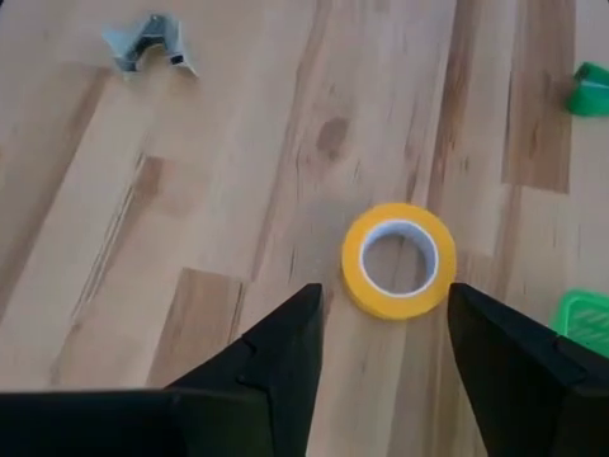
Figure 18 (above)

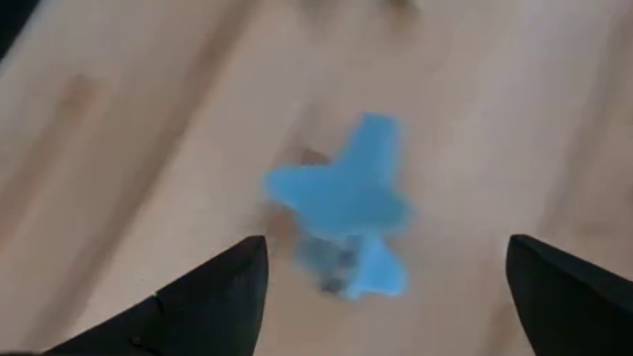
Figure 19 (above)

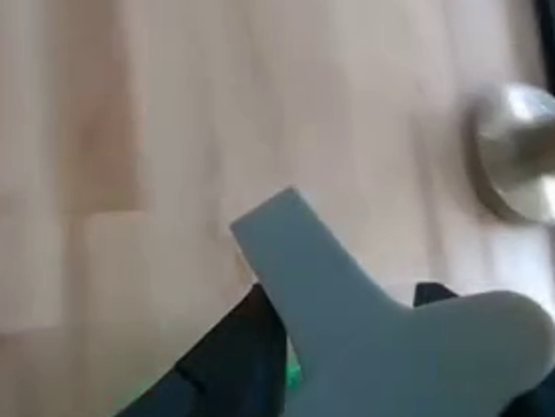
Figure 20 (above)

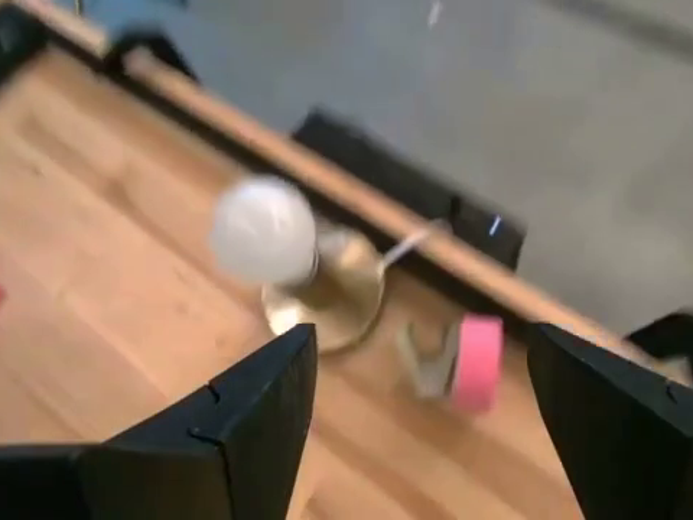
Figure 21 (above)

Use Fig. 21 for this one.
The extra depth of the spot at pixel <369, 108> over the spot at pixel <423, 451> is 105.6 cm.
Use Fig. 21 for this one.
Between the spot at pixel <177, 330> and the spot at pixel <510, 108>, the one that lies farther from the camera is the spot at pixel <510, 108>.
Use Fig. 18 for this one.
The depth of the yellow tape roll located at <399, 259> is 23.9 cm.
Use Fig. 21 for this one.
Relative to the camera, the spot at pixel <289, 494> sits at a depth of 8.8 cm.
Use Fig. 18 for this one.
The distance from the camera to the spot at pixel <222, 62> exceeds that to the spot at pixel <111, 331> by 4.7 cm.
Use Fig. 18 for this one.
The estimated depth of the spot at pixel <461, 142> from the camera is 25.8 cm.
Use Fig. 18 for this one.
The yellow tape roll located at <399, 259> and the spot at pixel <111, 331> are 16.8 cm apart.
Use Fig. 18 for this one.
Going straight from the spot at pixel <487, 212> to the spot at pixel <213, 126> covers 18.3 cm.
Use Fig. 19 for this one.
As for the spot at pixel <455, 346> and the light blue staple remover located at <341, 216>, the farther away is the spot at pixel <455, 346>.
